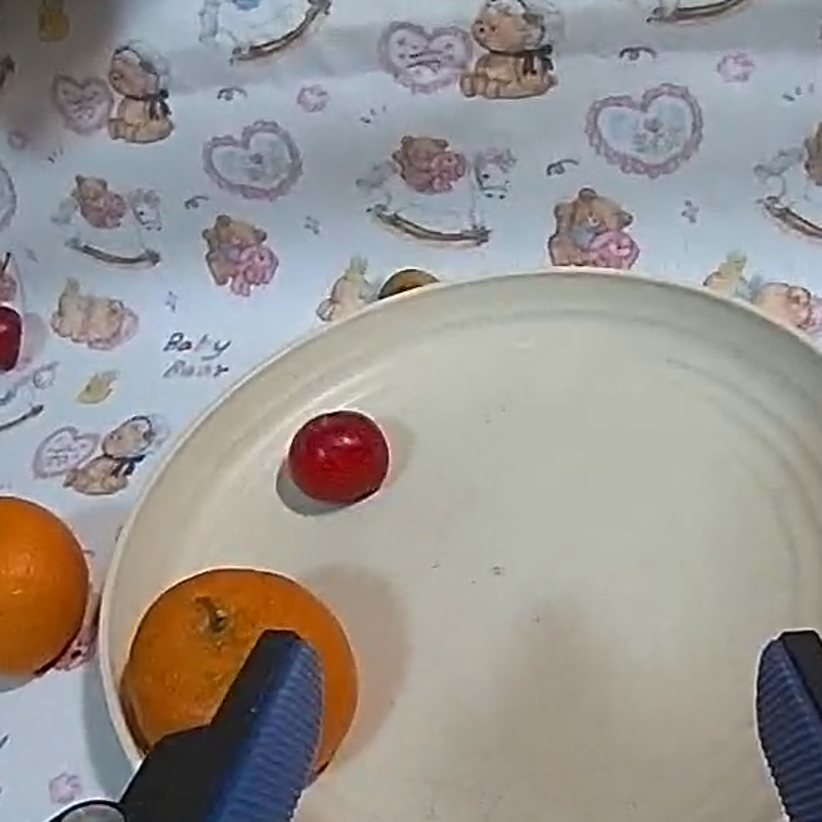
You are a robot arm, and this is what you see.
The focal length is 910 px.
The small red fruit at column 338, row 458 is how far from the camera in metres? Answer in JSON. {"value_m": 0.237}
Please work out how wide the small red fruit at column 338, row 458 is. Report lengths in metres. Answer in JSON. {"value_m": 0.028}
